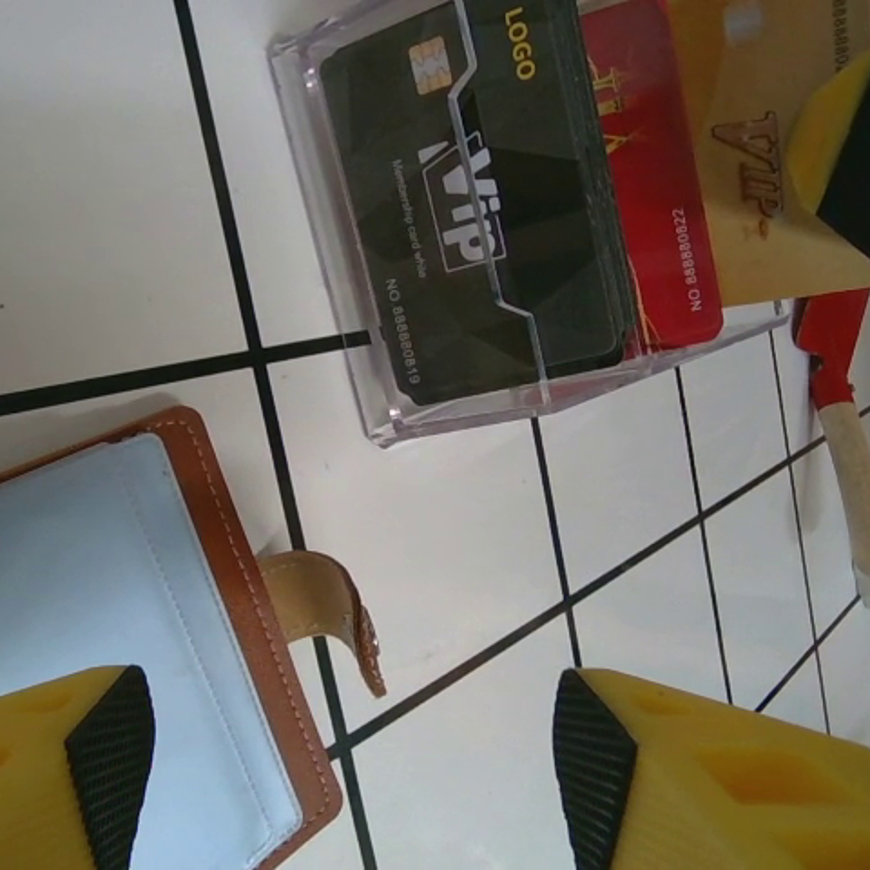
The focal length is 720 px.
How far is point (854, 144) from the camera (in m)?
0.155
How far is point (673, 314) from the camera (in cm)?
18.9
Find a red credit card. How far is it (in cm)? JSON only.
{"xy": [626, 35], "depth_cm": 17.9}
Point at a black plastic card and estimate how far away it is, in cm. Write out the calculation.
Pixel: (468, 330)
Endpoints: (356, 221), (606, 170)
Size in the image = √((606 - 356)² + (221 - 170)²) = 255 px
Actual size ≈ 6.1 cm
Depth = focal length · actual size / size in the image = 720 · 6.1 / 255 = 17.2 cm
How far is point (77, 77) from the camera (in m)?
0.148
